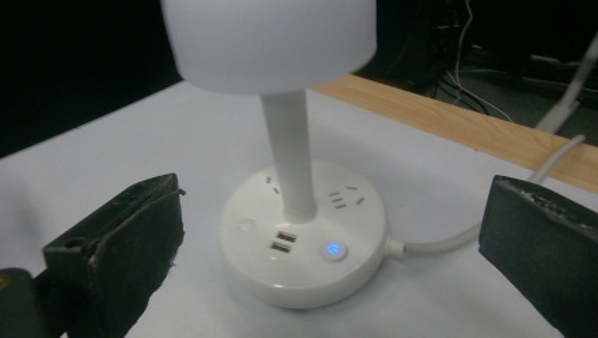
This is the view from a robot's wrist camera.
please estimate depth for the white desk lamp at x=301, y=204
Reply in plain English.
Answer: About 19.6 centimeters from the camera.
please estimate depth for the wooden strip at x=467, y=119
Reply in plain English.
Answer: About 36.0 centimeters from the camera.
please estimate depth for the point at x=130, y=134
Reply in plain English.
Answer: About 37.5 centimeters from the camera.
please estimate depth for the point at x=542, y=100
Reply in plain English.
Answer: About 147.7 centimeters from the camera.
